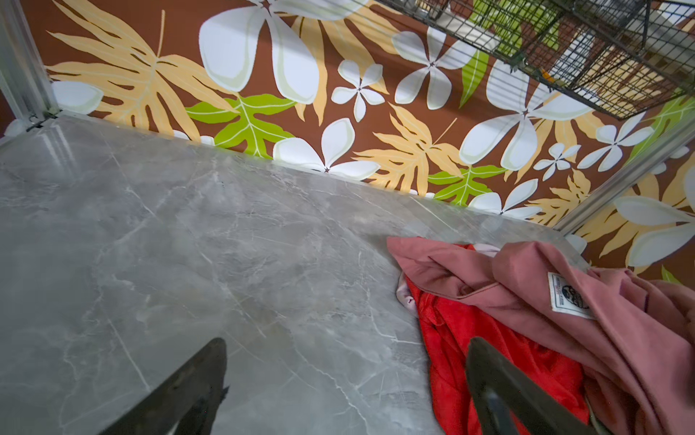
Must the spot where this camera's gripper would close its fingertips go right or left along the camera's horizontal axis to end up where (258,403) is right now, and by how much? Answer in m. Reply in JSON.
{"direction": "left", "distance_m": 0.079}

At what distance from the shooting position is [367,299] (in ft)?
1.09

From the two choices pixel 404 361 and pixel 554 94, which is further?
pixel 554 94

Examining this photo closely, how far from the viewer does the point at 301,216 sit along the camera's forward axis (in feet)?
1.30

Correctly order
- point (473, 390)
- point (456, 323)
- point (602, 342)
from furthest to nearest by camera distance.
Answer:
point (456, 323), point (602, 342), point (473, 390)

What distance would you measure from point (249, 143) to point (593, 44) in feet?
2.05

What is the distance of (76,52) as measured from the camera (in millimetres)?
361

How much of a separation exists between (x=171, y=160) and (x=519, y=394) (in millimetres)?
472

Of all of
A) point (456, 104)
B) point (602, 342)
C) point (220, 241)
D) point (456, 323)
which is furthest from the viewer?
point (456, 104)

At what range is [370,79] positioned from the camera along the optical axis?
424 millimetres

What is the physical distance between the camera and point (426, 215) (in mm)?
522

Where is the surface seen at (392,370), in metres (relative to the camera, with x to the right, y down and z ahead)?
(0.053, 0.167, 0.279)

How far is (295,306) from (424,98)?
403mm

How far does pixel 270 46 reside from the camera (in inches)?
14.97

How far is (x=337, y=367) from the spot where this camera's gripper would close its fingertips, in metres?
0.20

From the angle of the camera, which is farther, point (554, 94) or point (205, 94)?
point (554, 94)

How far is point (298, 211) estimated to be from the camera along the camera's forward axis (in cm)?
40.2

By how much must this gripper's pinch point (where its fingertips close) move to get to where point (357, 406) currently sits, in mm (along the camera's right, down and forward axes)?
(12, 129, 150)

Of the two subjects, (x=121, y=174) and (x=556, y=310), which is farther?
(x=121, y=174)

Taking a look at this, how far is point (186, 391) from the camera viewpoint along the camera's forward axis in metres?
0.07

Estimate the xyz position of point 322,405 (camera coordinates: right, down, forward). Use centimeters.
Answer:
(-2.3, 17.2, 23.5)

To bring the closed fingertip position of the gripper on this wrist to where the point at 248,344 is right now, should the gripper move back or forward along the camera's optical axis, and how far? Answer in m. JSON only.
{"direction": "forward", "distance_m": 0.154}

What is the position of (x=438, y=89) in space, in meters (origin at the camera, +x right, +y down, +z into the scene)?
(0.169, -0.215, 0.446)

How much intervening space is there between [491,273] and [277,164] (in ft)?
1.29

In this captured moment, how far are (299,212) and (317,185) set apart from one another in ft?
0.27

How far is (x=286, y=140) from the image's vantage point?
19.04 inches

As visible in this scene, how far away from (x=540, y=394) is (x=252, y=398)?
0.23 metres
